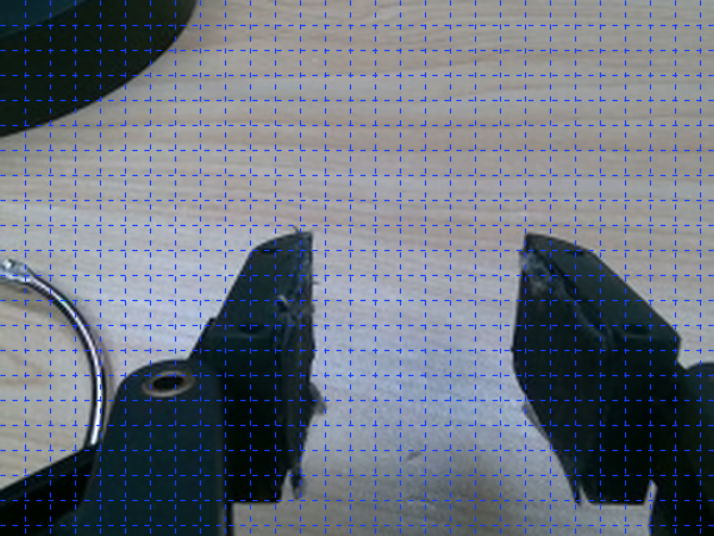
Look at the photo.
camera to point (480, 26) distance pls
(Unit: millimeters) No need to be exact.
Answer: 213
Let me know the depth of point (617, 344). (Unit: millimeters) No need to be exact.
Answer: 70
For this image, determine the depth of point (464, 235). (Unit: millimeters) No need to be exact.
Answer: 159
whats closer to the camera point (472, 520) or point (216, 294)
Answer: point (472, 520)
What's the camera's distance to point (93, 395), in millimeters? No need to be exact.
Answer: 135
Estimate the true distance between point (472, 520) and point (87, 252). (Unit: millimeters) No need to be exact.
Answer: 115
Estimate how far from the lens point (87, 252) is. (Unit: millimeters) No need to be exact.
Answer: 160
